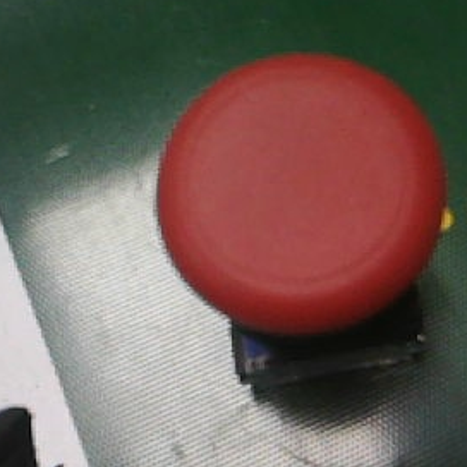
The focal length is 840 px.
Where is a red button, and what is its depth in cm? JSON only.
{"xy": [304, 179], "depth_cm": 8.8}
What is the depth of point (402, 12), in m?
0.20
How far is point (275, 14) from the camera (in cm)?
20.0
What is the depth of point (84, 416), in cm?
17.3
